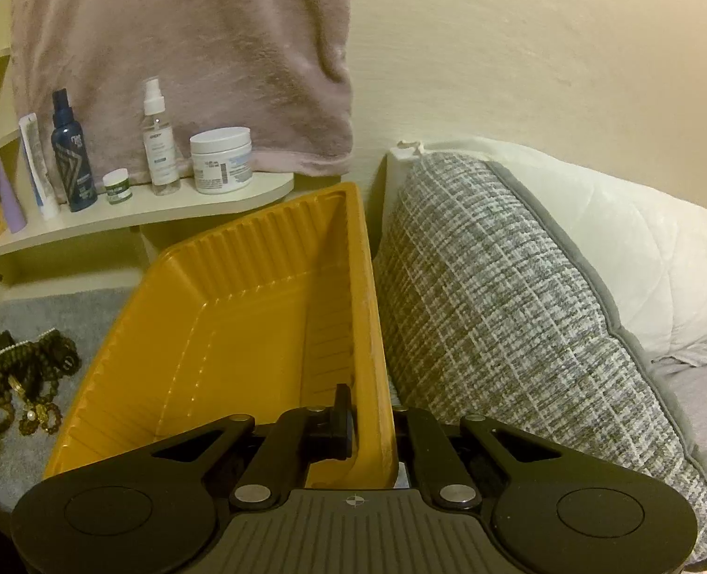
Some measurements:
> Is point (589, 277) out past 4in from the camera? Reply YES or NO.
YES.
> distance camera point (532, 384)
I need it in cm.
Roughly 16.3cm.
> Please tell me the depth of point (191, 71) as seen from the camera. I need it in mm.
Roughly 282mm.
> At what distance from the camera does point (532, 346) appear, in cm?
Roughly 17.2cm.
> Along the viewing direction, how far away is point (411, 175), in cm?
Roughly 29.6cm.
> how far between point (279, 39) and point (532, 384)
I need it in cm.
Roughly 35.5cm.
